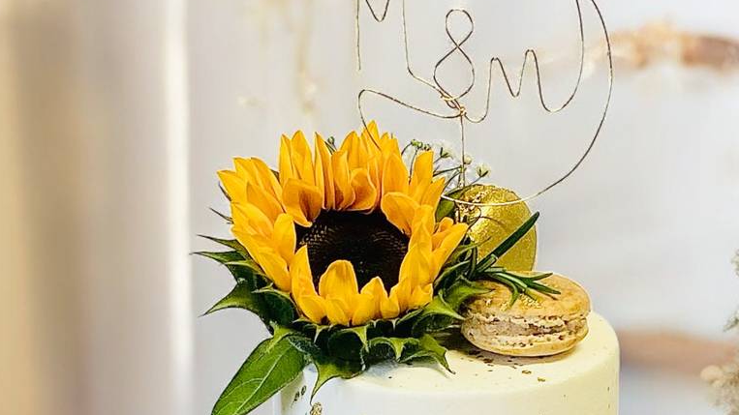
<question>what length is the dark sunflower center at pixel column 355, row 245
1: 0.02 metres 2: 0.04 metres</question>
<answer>2</answer>
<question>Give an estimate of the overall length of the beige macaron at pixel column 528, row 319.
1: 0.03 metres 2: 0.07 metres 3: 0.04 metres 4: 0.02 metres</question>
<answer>3</answer>
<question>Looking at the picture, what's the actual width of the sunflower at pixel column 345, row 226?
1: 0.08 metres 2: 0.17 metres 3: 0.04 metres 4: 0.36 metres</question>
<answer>1</answer>
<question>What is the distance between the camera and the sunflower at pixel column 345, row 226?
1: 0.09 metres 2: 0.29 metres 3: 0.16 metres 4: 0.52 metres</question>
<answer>4</answer>
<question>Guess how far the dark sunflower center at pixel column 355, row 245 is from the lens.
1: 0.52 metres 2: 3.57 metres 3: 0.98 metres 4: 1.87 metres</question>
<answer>1</answer>
